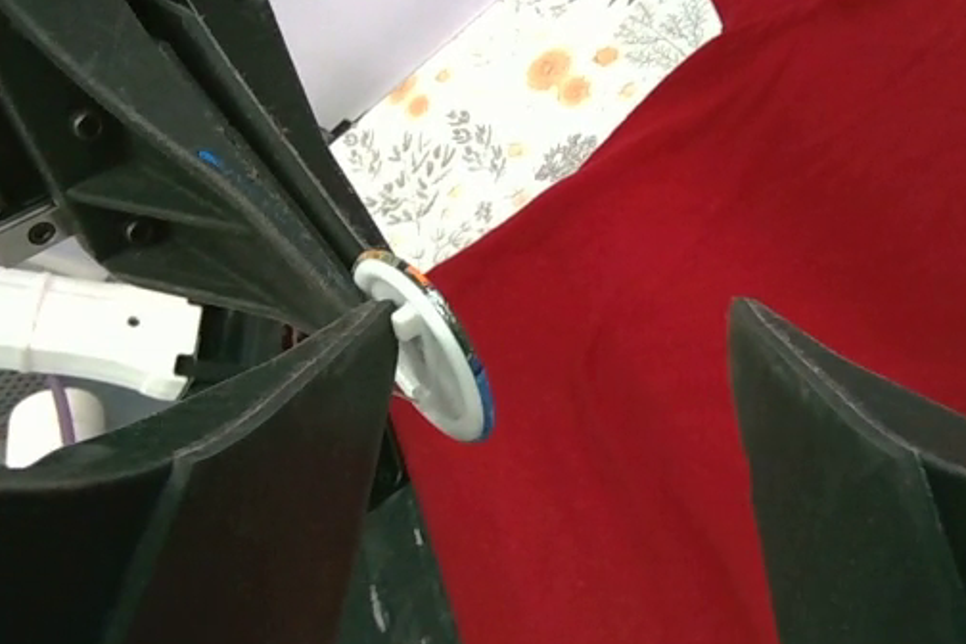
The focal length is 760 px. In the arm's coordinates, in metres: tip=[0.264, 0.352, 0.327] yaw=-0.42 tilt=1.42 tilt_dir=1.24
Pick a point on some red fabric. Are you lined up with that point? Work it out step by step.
Red fabric: pixel (917, 154)
Going straight down, the gripper lands at: (857, 526)
Error right in the picture ≈ 0.072 m
Error up in the picture ≈ 0.201 m
Picture right, in the arm's axes = (cos(yaw), sin(yaw)) = (cos(-0.42), sin(-0.42)) = (0.913, -0.408)
Picture up, in the arm's axes = (-sin(yaw), cos(yaw)) = (0.408, 0.913)
Move = error right × picture right + error up × picture up = 0.072 × (0.913, -0.408) + 0.201 × (0.408, 0.913) = (0.148, 0.154) m
Goal = tip + move = (0.264, 0.352) + (0.148, 0.154) = (0.412, 0.506) m
Distance to move = √(0.148² + 0.154²) = 0.214 m
Lined up (within 0.02 m)? 0.214 ≥ 0.02, so no
